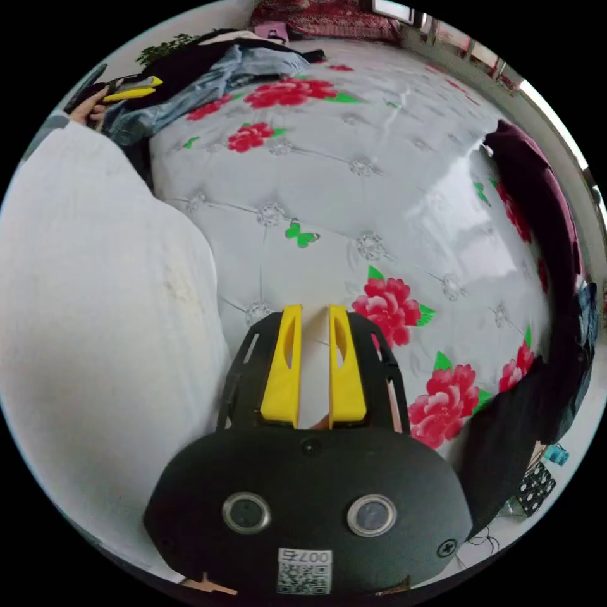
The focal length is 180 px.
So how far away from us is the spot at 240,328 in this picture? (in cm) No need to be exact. 18 centimetres
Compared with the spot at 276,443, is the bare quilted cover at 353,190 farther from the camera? yep
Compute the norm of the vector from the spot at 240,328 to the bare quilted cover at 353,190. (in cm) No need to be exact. 20 centimetres
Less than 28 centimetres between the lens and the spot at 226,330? yep
